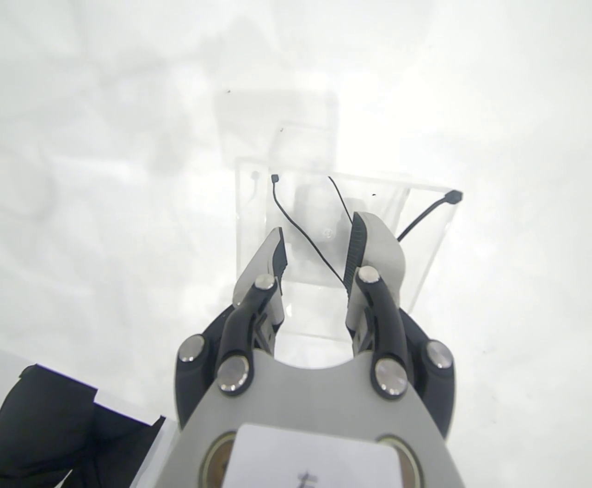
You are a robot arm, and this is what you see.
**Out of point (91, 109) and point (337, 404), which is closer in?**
The nearer one is point (337, 404).

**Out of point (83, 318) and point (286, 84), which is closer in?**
The nearer one is point (286, 84).

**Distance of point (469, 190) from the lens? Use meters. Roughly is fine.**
Roughly 0.12 m.

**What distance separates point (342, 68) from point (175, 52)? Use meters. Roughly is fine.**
roughly 0.08 m

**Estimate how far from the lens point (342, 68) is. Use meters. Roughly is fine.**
I'd say 0.10 m.

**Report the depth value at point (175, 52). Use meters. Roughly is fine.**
Roughly 0.10 m.

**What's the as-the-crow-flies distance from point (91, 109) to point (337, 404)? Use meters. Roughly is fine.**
The distance is about 0.18 m.

